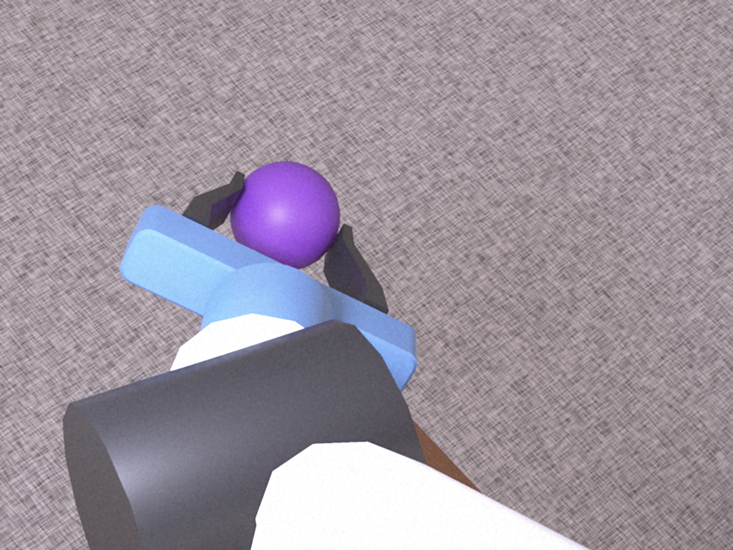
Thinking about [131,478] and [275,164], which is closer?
[131,478]

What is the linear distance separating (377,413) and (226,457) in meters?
0.060

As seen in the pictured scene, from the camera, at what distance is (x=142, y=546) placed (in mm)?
645

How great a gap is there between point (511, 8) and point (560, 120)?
0.189 m

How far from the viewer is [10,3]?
2.297 metres

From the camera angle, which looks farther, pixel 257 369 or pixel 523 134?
pixel 523 134

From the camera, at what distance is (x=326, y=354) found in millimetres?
696

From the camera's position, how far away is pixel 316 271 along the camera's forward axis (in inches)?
84.83

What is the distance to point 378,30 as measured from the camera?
7.788ft

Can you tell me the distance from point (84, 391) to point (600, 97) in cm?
79.2

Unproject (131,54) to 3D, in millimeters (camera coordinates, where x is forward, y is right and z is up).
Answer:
(2285, -292, 274)

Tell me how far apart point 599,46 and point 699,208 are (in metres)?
0.272

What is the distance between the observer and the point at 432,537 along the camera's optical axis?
2.072 ft

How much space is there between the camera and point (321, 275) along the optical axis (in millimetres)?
2152

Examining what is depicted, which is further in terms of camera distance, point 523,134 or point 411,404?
point 523,134

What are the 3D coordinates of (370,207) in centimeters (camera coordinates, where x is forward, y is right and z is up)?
(221.8, 0.5, 8.2)

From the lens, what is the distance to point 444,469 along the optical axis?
1168mm

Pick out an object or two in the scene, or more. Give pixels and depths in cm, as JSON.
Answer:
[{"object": "ball", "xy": [286, 213], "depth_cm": 91.8}]
